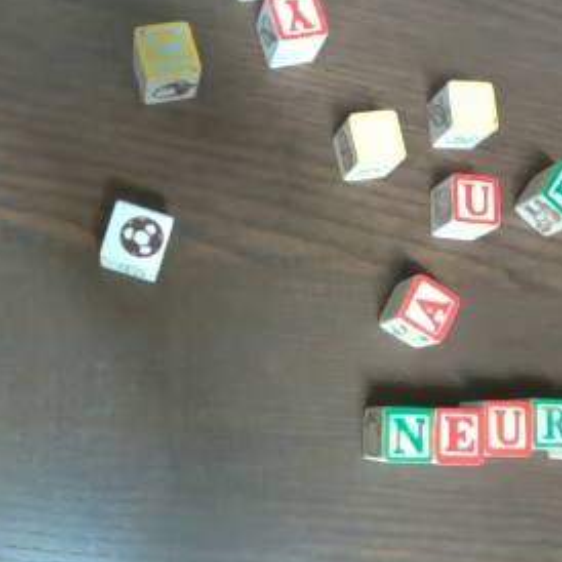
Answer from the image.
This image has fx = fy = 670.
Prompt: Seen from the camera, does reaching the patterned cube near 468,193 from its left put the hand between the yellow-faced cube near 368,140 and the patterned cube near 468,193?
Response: Yes.

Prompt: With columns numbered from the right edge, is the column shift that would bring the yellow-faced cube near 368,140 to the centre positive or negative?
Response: Positive.

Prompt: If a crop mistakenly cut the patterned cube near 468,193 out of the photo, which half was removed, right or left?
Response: Right.

